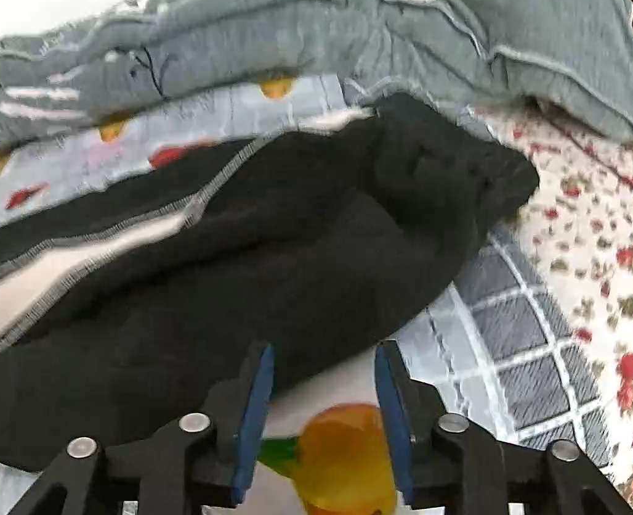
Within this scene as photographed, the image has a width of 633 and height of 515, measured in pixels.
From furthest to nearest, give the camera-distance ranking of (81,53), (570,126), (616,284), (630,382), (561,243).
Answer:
1. (81,53)
2. (570,126)
3. (561,243)
4. (616,284)
5. (630,382)

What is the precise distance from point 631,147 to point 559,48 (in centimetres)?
14.0

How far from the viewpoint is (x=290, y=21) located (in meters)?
0.406

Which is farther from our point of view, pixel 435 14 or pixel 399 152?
pixel 435 14

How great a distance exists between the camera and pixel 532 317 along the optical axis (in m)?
0.181

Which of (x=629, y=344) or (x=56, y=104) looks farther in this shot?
(x=56, y=104)

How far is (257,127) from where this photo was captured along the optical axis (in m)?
0.427

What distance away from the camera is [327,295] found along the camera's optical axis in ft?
0.509

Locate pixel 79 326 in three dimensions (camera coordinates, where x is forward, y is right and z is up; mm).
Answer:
(154, -113, -33)

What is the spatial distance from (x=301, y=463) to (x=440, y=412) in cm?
9.2

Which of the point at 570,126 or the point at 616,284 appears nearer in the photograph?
the point at 616,284

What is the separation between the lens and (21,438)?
0.392 ft

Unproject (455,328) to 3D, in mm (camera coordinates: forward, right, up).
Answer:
(185, 72, -37)

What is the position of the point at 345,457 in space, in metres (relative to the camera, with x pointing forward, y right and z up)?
(0.147, 0.012, -0.086)

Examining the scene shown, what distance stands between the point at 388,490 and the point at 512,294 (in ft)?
0.409

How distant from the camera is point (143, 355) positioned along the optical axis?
14.1 centimetres

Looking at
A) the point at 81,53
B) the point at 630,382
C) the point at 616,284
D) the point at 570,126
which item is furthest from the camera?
the point at 81,53

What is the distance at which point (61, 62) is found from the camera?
417 millimetres

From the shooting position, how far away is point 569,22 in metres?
0.304

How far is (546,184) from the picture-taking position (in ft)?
0.921

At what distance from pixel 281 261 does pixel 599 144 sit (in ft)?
1.295

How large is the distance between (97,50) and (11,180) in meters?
0.235

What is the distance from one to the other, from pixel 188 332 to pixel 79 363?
0.055 metres
